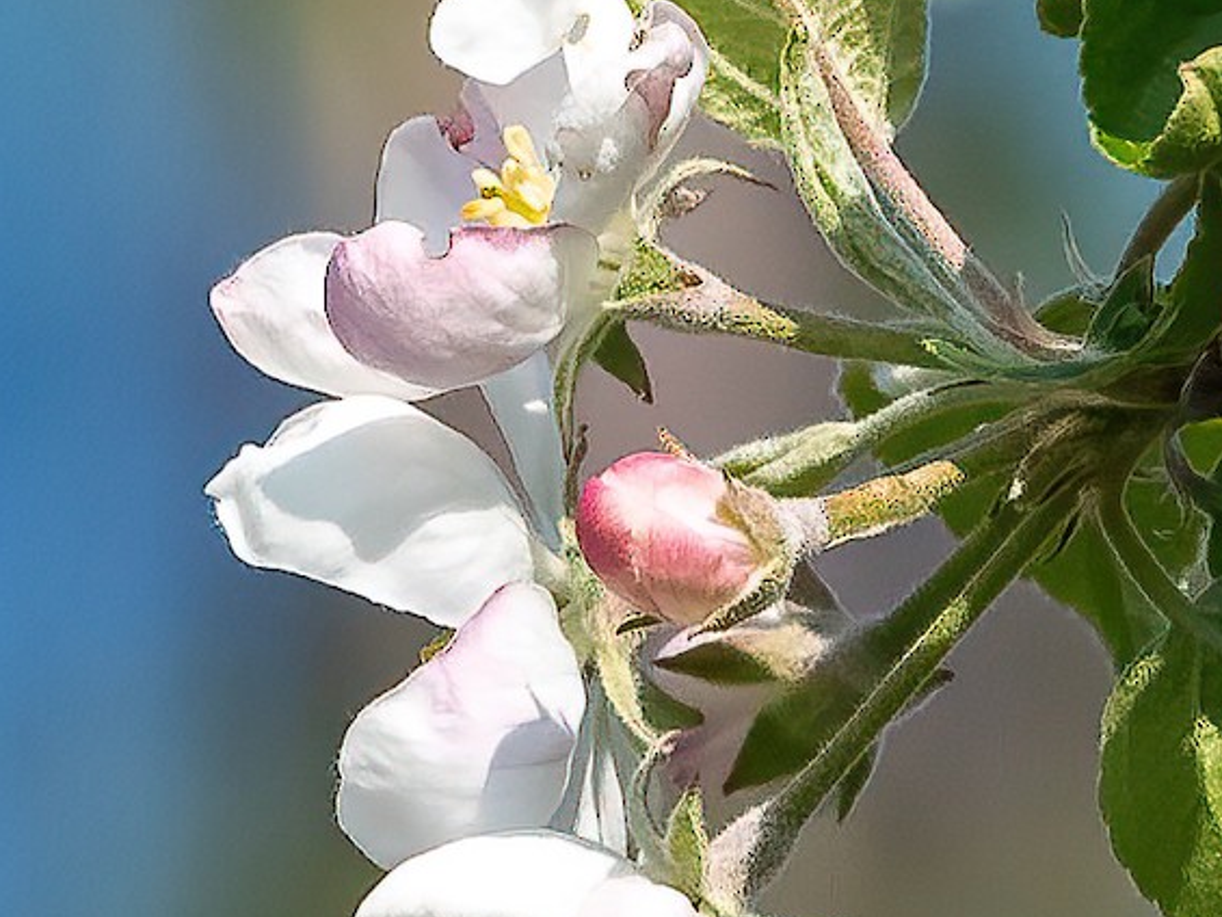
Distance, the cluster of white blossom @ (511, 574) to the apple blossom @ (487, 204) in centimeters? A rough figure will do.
2 centimeters.
